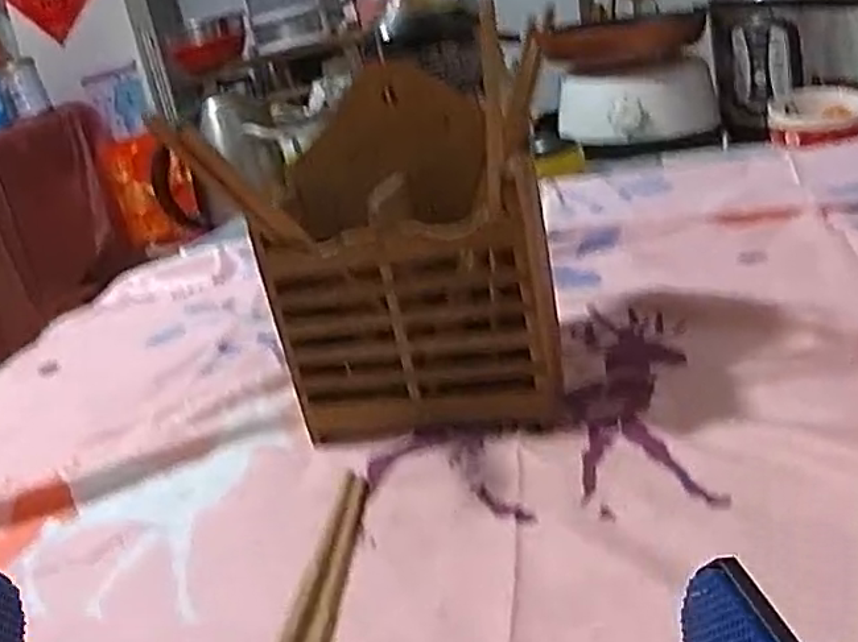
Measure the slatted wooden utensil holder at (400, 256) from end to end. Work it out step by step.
Actual size: about 20.4 cm
Edges: (390, 61), (414, 430)
Size in pixels = sqrt((414 - 390)^2 + (430 - 61)^2) = 370 px
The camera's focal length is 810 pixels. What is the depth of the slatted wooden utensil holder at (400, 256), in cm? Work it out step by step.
Distance from the camera = focal length * actual size / size in pixels = 810 * 20.4 / 370 = 44.7 cm
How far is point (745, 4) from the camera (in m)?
0.899
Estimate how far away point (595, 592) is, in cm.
28.9
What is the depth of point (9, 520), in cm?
45.3
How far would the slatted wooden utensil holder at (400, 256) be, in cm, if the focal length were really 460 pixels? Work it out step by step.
Distance from the camera = focal length * actual size / size in pixels = 460 * 20.4 / 370 = 25.4 cm
